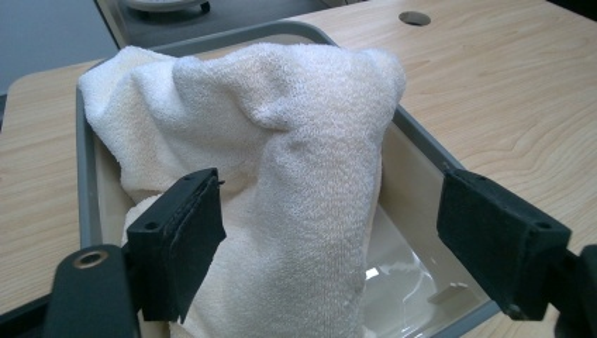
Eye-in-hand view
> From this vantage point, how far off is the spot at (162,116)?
16 cm
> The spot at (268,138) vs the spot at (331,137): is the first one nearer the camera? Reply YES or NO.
NO
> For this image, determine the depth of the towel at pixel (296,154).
13 cm
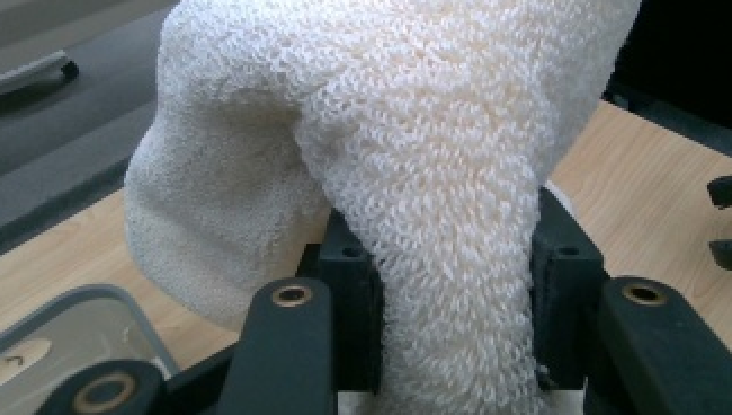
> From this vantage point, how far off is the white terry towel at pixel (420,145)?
8 cm
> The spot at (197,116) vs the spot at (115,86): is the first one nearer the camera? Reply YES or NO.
YES
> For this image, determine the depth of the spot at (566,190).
46 cm
